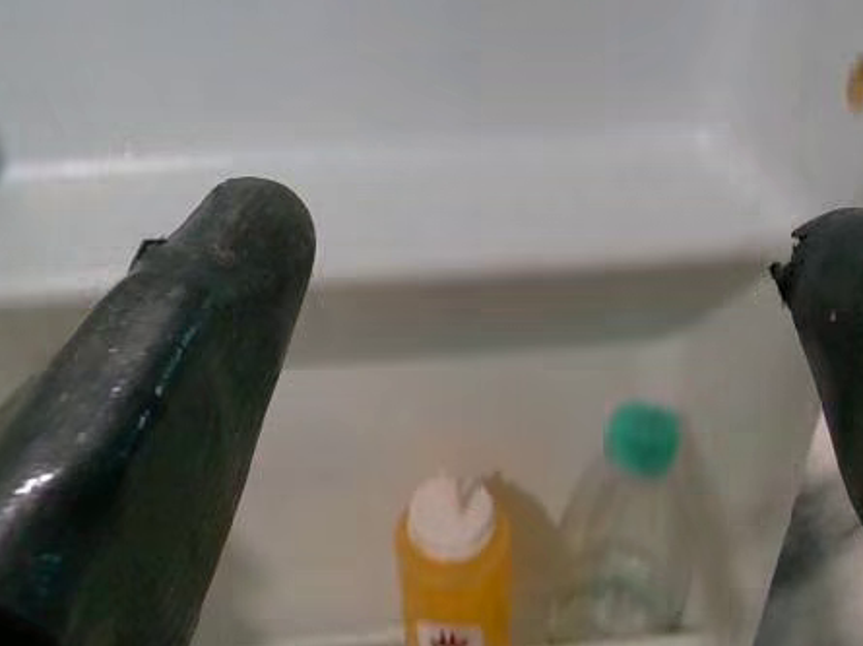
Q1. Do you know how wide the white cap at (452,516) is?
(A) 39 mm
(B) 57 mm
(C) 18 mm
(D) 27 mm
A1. (A)

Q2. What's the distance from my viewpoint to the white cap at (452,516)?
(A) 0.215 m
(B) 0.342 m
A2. (B)

